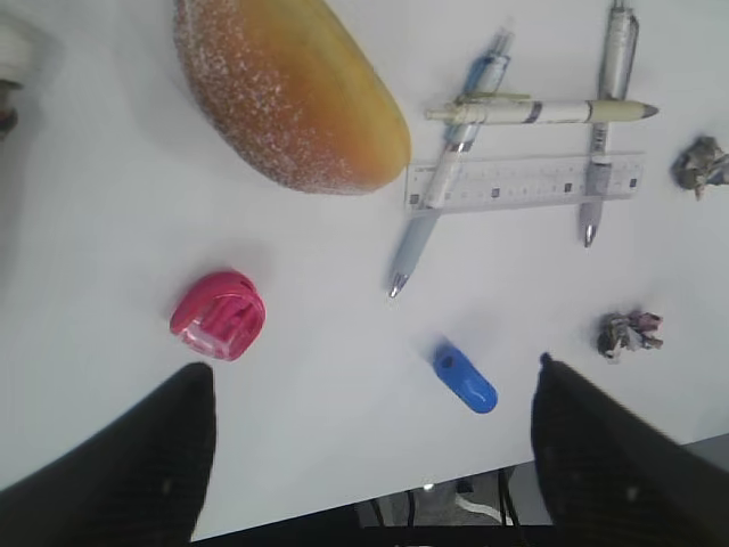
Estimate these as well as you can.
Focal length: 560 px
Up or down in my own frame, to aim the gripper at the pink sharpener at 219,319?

Down.

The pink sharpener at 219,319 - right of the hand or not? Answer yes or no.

No.

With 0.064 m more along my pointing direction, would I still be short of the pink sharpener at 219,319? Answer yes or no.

Yes.

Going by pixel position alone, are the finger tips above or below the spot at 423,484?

Above.

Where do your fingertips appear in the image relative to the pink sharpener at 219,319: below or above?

Below.

